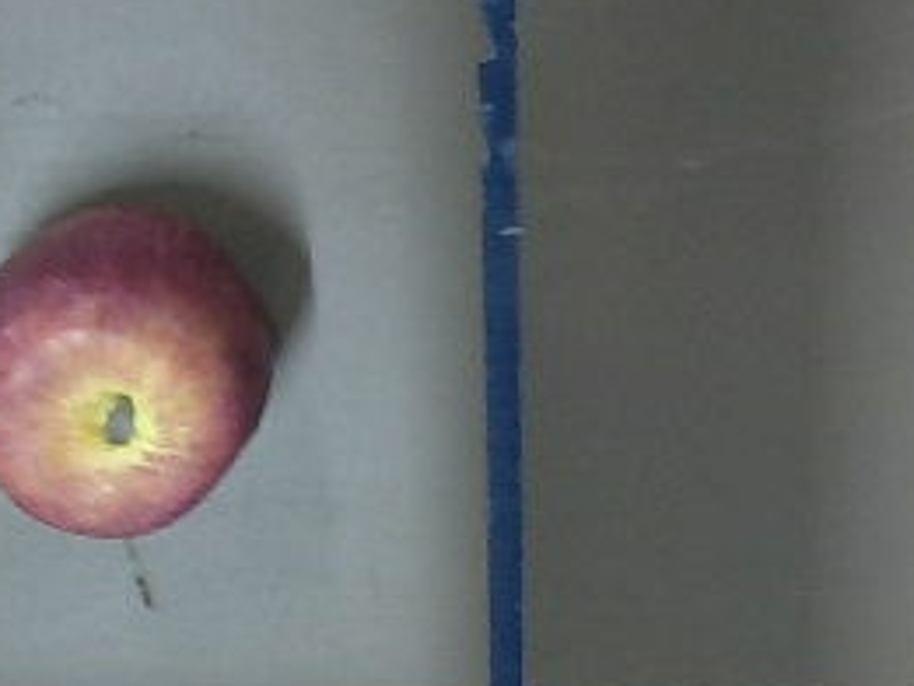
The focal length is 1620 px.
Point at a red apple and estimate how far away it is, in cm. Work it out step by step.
Location: (113, 355)
Edge pixels: (1, 483), (226, 257)
Apparent size = √((226 − 1)² + (483 − 257)²) = 319 px
Actual size ≈ 7.5 cm
Distance from the camera = focal length × actual size / apparent size = 1620 × 7.5 / 319 = 38.1 cm
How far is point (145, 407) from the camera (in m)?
0.373
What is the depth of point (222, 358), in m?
0.376
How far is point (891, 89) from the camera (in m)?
0.414
